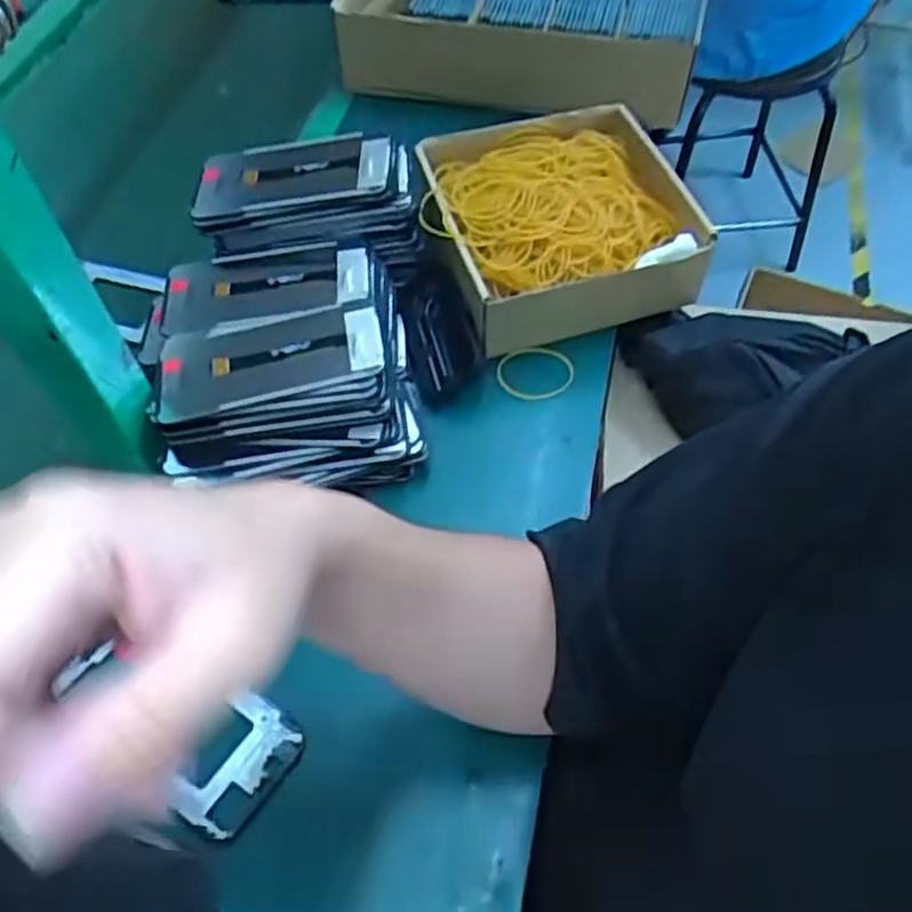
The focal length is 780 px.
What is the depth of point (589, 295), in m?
0.605
